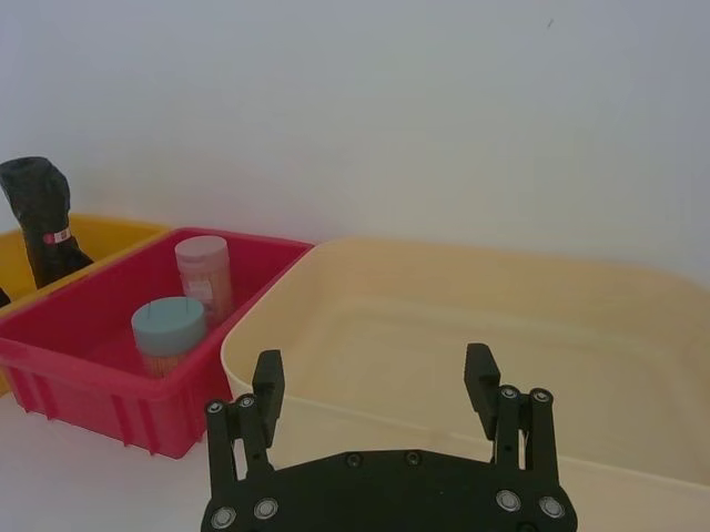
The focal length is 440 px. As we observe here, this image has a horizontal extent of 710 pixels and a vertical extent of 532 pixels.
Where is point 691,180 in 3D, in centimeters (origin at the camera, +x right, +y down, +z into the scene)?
(28.1, -7.2, 36.1)

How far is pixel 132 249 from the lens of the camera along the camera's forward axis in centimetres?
45.0

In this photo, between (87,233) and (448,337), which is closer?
(448,337)

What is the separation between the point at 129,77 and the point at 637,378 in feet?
1.93

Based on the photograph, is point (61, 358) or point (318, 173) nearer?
point (61, 358)

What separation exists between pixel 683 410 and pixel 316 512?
360 mm

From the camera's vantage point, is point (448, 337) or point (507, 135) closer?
point (507, 135)

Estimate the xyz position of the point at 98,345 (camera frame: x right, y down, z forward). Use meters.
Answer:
(-0.243, 0.075, 0.407)

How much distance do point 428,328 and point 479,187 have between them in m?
0.15

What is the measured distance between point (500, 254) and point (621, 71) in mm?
181

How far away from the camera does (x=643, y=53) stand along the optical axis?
33.6cm

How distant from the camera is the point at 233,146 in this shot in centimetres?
47.4

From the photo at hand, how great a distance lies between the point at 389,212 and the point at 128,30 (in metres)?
0.33

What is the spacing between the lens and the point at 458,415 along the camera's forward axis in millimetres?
344

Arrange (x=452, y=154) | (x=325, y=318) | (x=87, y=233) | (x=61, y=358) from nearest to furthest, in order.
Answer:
(x=61, y=358) → (x=452, y=154) → (x=325, y=318) → (x=87, y=233)

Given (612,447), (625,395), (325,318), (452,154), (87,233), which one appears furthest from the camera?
(87,233)

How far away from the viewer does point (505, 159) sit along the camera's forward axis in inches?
15.85

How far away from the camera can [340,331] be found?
438 mm

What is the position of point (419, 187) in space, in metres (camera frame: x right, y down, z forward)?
(0.063, -0.078, 0.437)

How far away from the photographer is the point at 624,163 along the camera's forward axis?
0.37 m

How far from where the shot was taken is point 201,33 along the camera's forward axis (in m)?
0.43

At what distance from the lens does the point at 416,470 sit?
112 mm

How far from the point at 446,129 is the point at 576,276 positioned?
187 mm
